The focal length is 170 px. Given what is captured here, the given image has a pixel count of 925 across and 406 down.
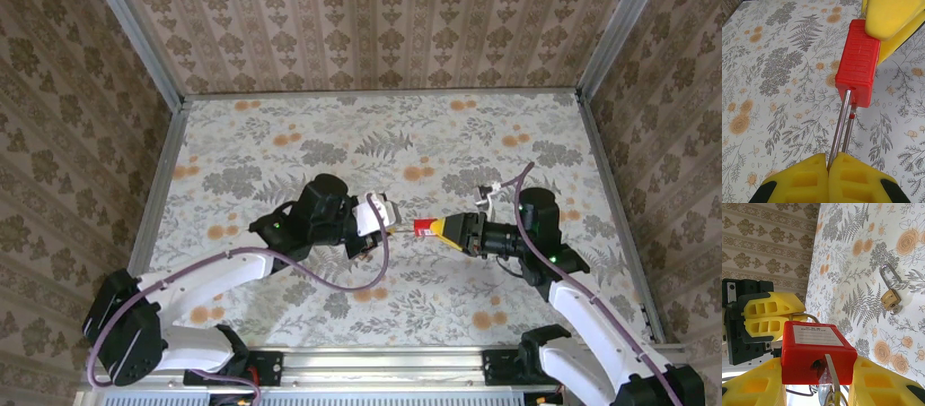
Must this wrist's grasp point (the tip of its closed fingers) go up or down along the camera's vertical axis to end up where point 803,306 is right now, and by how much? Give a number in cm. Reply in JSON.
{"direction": "up", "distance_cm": 3.3}

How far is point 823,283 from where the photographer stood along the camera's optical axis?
0.584 m

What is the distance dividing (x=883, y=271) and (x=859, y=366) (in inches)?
10.88

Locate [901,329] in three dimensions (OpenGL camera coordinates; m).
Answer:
(0.125, -0.041, -0.274)

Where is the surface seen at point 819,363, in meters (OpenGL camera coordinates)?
(-0.002, -0.030, -0.083)

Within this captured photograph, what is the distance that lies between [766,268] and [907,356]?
67.3cm

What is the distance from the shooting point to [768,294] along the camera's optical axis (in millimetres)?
166

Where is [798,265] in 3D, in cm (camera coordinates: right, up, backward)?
(-12.3, 19.1, -79.9)

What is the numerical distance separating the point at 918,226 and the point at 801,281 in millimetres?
612

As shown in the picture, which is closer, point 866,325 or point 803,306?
point 803,306

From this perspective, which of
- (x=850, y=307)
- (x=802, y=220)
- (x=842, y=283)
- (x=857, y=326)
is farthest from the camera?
(x=802, y=220)

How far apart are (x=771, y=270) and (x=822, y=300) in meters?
0.326

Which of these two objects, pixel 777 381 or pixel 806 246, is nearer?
pixel 777 381

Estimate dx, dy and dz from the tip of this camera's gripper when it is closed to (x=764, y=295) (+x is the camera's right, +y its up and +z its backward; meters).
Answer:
(-0.057, 0.044, -0.074)

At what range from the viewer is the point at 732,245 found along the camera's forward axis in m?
0.677

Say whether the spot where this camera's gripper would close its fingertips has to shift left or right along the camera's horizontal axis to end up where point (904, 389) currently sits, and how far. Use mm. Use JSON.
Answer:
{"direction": "right", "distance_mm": 35}

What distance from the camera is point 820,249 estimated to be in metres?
0.644

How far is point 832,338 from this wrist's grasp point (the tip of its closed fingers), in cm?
1.9

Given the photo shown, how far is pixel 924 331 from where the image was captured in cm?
23.9

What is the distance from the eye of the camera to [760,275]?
0.742m

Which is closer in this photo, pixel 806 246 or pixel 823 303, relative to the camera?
pixel 823 303

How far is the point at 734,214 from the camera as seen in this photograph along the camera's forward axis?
660 mm

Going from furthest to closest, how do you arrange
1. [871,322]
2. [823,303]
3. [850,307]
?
[823,303], [850,307], [871,322]

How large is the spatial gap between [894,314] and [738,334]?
0.239 meters

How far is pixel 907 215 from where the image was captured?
285 millimetres

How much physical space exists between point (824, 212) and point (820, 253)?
0.165 metres

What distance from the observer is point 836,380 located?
6.7cm
